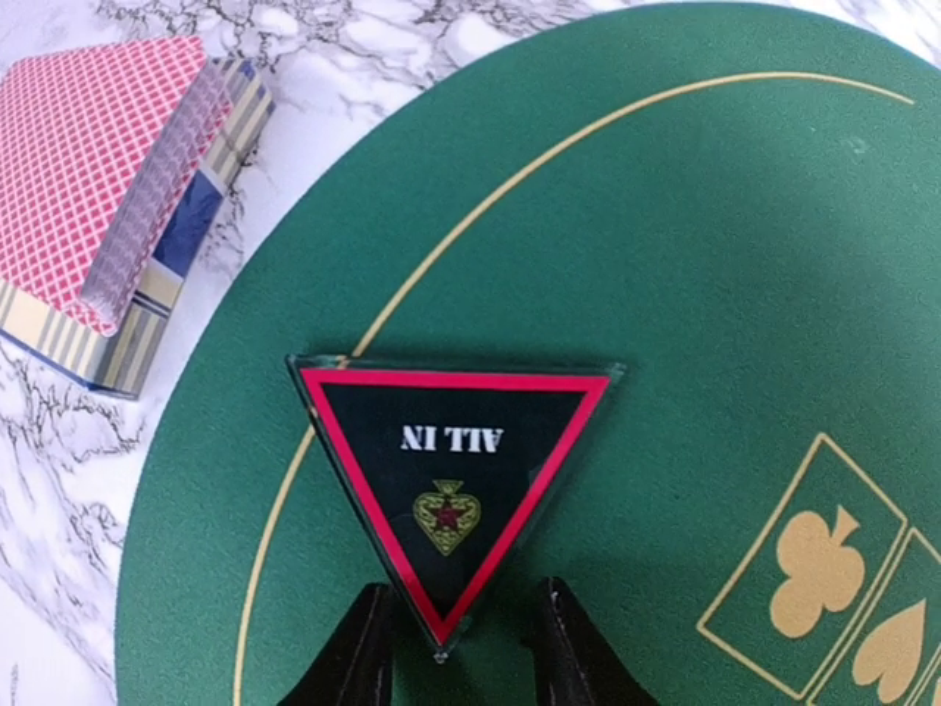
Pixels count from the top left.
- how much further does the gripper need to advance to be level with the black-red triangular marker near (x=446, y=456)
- roughly 13 mm
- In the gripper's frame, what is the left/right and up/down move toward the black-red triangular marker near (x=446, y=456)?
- left by 3 mm / up by 29 mm
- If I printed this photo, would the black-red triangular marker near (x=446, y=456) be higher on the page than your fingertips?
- yes
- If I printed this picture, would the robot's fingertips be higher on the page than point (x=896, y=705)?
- yes
